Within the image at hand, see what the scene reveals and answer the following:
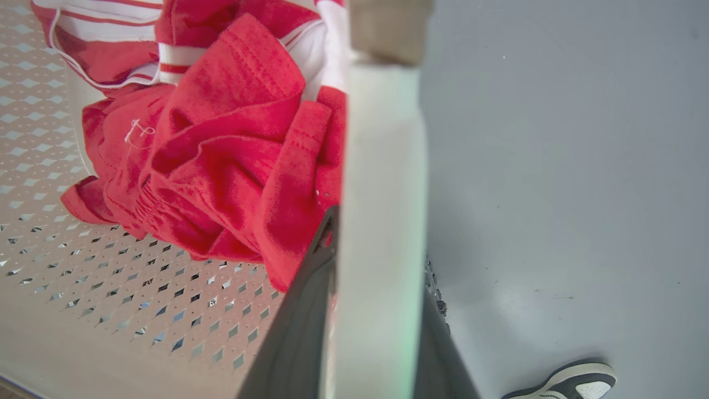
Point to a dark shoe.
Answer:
[571,382]

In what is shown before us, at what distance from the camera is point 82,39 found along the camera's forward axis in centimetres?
19.8

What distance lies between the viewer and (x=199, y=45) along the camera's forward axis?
158 mm

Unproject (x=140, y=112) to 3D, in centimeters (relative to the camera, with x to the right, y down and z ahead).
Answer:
(-14.0, -5.6, 17.8)

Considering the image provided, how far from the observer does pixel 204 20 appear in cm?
15.6

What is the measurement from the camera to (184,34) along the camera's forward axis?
0.152 metres

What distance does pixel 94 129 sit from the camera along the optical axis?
0.691ft

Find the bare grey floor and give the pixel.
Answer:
(553, 165)

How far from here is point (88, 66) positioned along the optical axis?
20.2cm

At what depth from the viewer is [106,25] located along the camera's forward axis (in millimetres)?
193

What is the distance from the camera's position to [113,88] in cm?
20.0
